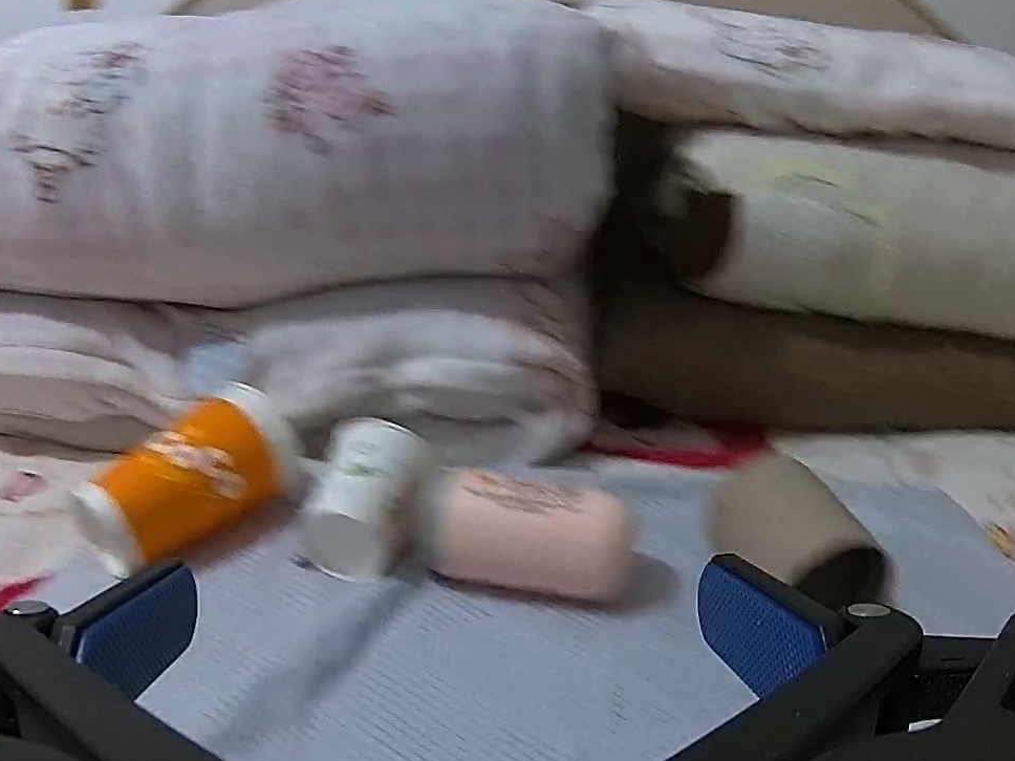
Which side of the orange paper cup at (190, 484), right or left, should a spoon go if it must sit between the orange paper cup at (190, 484) and the pink cup at (532, 536) in the picture?

Right

If the gripper drifted off the brown cup at (793, 522) and ended up over the small white cup at (365, 498), which way did it drift, right or left?

Left

If you cropped inward from the right edge of this photo, which would be cut off first, the brown cup at (793, 522) or the small white cup at (365, 498)?

The brown cup

From which side of the photo should a sideways-moving cover start so that the pink cup at (532, 536) stays visible longer than the orange paper cup at (190, 484), right or left?

Left

